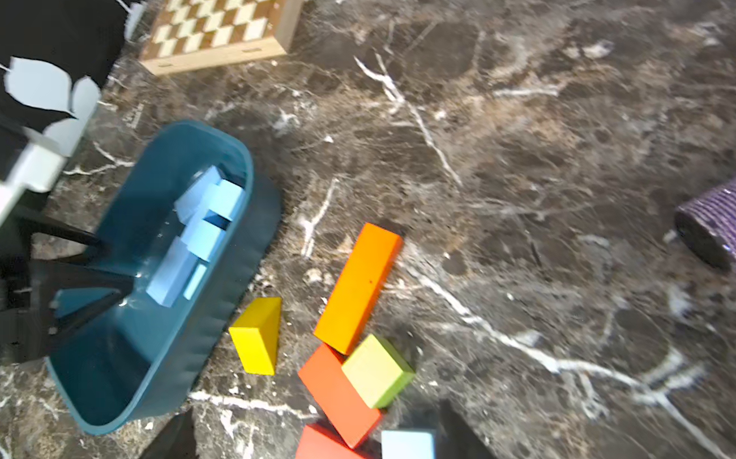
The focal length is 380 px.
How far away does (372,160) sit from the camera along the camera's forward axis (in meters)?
0.329

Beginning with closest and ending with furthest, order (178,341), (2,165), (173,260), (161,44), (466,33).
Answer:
(2,165) < (178,341) < (466,33) < (173,260) < (161,44)

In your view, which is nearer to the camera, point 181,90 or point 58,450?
point 58,450

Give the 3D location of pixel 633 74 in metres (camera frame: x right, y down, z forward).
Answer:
(0.173, -0.097, 0.281)

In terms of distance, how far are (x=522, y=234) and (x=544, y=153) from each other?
0.057 m

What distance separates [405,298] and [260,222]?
127 mm

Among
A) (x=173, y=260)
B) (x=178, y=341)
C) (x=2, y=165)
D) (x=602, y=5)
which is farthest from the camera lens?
(x=173, y=260)

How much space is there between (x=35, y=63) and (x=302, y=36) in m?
0.450

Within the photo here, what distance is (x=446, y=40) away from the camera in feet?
1.119

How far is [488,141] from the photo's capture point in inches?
11.80

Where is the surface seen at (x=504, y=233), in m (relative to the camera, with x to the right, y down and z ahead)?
(0.089, 0.002, 0.276)

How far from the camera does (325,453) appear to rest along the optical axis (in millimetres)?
253

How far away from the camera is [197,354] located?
299 mm

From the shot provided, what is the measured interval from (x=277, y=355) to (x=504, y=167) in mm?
217

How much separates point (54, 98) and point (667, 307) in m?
0.767

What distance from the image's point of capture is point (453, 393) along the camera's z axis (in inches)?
10.06

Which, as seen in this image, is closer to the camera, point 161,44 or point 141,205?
point 141,205

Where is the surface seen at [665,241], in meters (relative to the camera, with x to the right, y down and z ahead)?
(0.165, 0.005, 0.246)

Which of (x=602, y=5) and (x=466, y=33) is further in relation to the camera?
(x=466, y=33)

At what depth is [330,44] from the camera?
1.278ft

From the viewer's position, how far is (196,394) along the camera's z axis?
0.316 metres

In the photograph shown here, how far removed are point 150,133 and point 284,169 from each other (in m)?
0.235

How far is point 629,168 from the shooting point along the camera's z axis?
26.4cm
